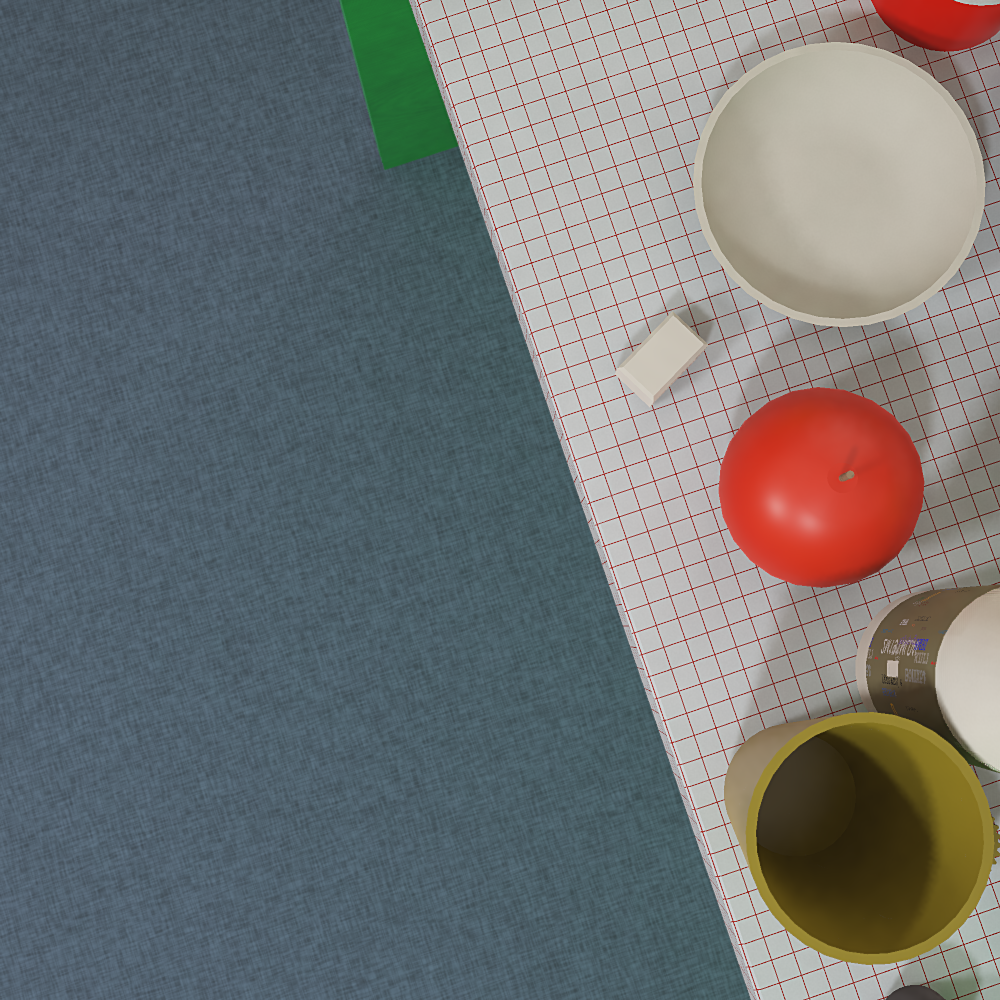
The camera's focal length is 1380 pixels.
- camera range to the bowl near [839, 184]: 52 cm
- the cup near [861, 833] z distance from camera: 49 cm
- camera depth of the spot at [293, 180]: 143 cm
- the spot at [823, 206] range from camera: 52 cm
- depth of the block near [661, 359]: 50 cm
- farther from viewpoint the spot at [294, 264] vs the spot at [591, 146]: the spot at [294, 264]
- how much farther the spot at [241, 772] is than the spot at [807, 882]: 91 cm
